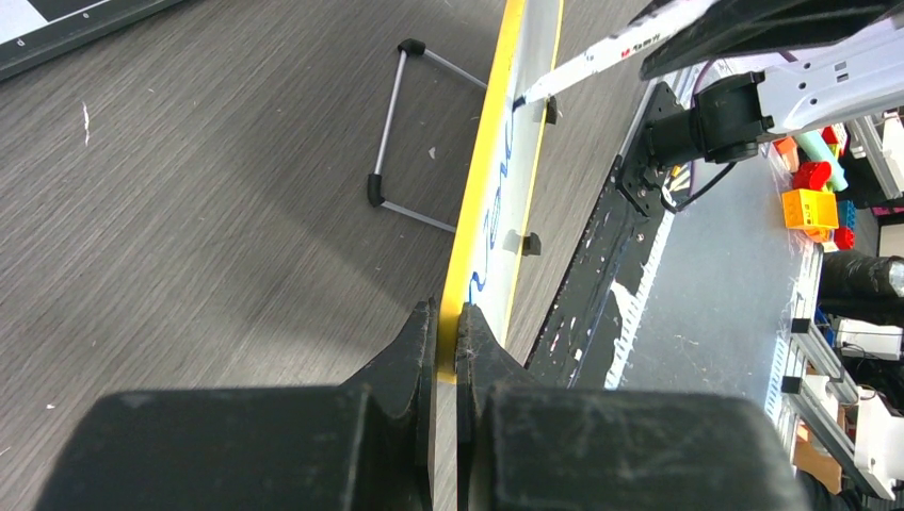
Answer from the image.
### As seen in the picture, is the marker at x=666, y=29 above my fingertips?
Yes.

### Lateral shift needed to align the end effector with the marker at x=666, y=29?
8.1 centimeters to the right.

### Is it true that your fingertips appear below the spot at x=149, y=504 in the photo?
No.

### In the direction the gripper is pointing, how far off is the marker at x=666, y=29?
8.9 centimeters.

